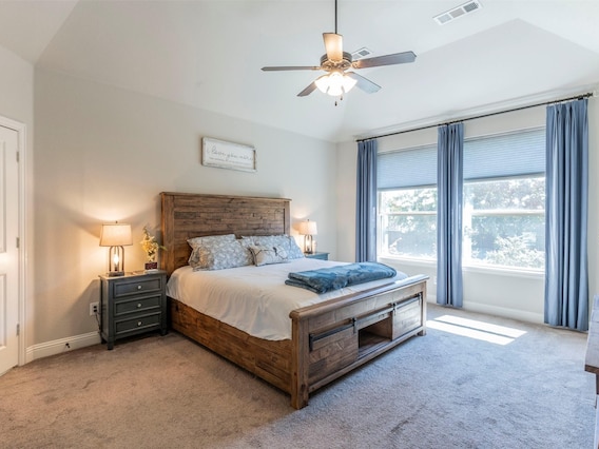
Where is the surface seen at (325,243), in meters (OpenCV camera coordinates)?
(0.50, 0.39, 6.30)

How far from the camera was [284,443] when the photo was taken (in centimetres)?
193

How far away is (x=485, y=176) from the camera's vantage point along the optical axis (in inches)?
183

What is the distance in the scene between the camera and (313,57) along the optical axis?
165 inches

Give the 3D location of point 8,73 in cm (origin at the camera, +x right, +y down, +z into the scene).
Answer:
(-260, -136, 269)

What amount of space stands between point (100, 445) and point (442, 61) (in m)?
5.23

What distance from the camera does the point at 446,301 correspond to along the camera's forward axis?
4.92 meters

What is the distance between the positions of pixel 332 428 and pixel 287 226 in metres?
3.58

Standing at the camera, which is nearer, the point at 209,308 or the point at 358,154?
the point at 209,308

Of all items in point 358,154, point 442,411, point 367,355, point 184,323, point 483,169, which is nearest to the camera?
point 442,411

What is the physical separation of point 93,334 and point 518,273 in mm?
5368

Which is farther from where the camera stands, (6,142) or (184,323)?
(184,323)

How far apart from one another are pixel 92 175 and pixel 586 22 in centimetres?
509

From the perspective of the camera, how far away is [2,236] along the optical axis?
264 centimetres

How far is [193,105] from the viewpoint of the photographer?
4192mm

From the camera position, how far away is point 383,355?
3.18 m

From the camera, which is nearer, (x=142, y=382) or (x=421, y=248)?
(x=142, y=382)

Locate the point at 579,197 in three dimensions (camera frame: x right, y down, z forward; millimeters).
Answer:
(3310, -320, 3892)

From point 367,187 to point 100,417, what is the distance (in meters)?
5.03

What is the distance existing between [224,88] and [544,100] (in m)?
4.13

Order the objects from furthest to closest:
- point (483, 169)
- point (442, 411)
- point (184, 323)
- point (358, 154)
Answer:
1. point (358, 154)
2. point (483, 169)
3. point (184, 323)
4. point (442, 411)

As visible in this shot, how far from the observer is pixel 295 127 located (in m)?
5.50

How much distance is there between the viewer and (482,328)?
4.01m
